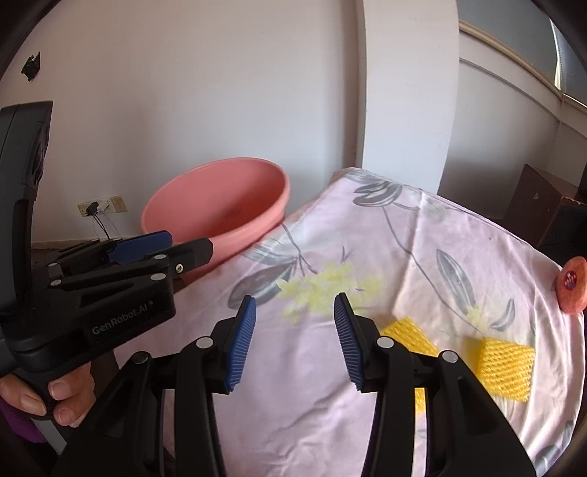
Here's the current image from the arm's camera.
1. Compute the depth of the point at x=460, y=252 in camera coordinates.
23.1 centimeters
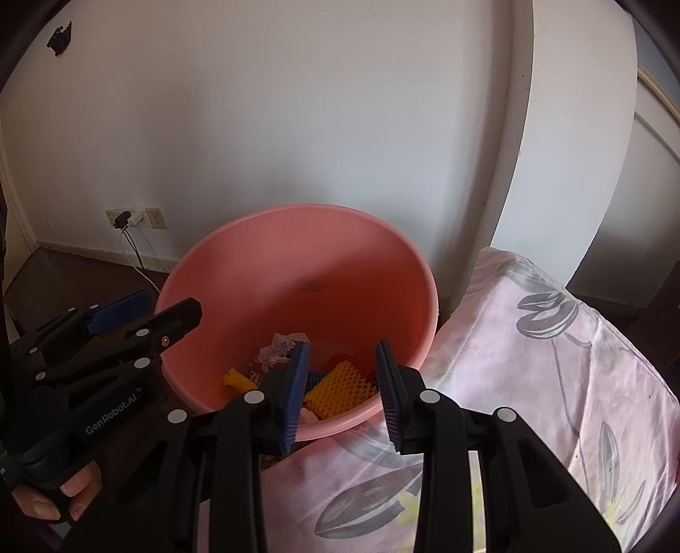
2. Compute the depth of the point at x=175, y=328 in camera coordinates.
11.6 centimeters
